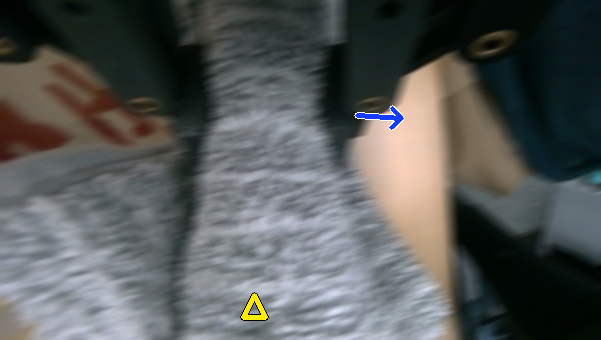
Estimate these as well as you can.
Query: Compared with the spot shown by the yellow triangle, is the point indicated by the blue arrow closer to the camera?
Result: nope
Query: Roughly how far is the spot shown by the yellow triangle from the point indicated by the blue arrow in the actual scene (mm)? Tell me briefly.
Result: It's about 194 mm.
